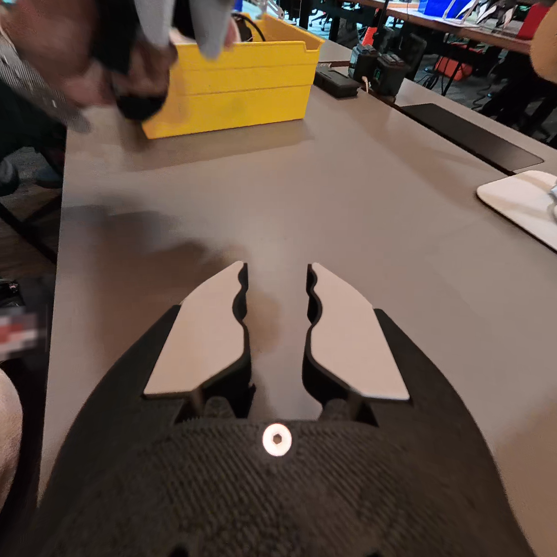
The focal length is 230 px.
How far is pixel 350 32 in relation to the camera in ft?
8.357

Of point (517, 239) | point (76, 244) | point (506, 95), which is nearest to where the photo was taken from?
point (76, 244)

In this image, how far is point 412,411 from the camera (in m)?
0.060

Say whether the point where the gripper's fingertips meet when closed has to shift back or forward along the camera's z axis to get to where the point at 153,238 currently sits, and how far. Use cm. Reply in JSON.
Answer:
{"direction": "forward", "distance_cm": 8.7}

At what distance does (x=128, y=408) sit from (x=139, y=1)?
205 millimetres

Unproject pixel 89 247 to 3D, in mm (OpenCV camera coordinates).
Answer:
(-178, -29, 220)

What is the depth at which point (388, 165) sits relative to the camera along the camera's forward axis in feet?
1.142

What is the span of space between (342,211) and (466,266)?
0.462 feet

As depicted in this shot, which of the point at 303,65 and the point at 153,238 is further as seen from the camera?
the point at 303,65

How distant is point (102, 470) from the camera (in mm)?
49

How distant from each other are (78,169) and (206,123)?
0.599 feet

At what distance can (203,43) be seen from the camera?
17.5cm

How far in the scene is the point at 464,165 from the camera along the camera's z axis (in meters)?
0.364

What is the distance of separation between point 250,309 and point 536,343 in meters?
0.239

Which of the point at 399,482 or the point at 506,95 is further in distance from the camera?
the point at 506,95

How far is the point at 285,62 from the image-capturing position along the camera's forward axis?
334 millimetres

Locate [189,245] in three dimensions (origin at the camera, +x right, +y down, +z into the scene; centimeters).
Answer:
(-8.8, -3.3, 23.1)

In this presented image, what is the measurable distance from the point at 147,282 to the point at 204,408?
0.169 metres

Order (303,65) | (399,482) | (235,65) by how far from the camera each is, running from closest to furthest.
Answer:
1. (399,482)
2. (235,65)
3. (303,65)

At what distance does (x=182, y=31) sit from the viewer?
0.587 feet

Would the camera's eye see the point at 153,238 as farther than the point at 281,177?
No

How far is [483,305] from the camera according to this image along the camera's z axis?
213 mm

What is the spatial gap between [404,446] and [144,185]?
0.333 meters

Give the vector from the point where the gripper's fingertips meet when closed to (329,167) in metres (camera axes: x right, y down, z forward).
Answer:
(0.074, -0.151, 0.188)

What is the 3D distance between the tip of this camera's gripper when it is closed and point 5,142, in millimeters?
258

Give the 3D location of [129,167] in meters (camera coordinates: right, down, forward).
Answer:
(-0.191, -0.142, 0.299)

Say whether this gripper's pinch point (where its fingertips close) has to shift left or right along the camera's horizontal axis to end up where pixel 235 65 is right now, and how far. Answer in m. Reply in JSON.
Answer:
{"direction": "left", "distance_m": 0.057}
